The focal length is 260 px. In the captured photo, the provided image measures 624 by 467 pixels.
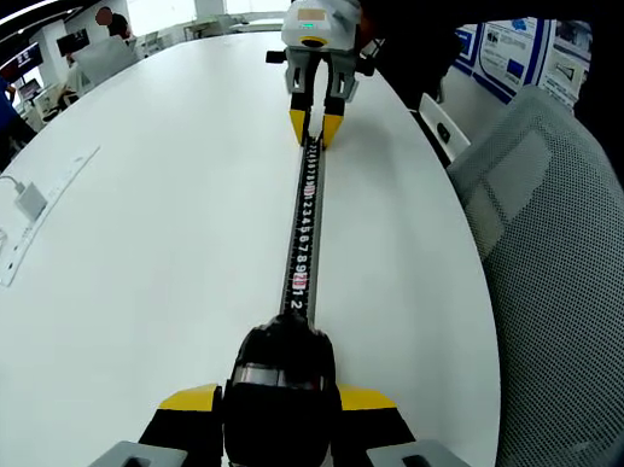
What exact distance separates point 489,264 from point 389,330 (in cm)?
16.4

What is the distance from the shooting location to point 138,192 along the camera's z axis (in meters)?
0.256

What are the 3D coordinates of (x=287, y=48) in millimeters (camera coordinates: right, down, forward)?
(-23, -230, 257)

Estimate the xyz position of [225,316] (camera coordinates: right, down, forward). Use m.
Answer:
(-0.065, 0.062, 0.176)

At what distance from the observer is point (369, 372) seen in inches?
6.28

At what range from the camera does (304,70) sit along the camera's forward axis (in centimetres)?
26.8

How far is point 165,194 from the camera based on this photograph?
10.00 inches

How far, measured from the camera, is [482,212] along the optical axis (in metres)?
0.279

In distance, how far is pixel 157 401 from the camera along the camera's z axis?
0.421ft

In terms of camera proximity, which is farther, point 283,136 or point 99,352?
point 283,136

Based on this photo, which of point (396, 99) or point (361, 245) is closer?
point (361, 245)

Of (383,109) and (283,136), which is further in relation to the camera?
(383,109)

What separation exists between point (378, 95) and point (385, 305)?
1.532 ft

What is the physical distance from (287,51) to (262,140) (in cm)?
12.9

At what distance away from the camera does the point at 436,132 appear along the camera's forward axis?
0.593 metres

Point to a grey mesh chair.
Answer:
(569, 258)

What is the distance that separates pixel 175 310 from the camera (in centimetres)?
17.4

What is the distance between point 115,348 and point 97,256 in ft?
0.356
